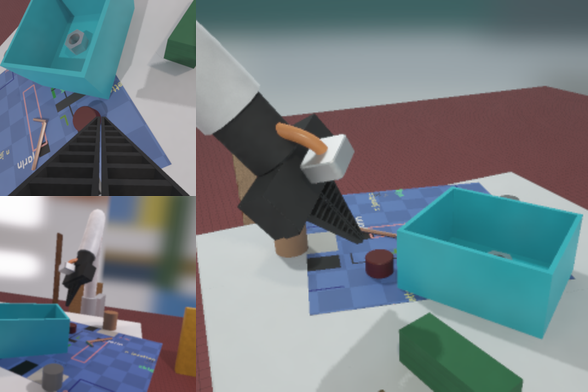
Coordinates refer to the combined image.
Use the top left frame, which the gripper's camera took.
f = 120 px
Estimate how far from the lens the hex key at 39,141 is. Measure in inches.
About 8.4 in
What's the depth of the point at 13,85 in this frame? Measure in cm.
About 29.6 cm
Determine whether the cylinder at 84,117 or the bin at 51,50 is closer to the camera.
The cylinder
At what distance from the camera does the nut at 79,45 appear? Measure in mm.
About 219 mm
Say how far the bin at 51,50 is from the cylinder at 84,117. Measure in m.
About 0.173 m
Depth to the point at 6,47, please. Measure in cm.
About 36.4 cm
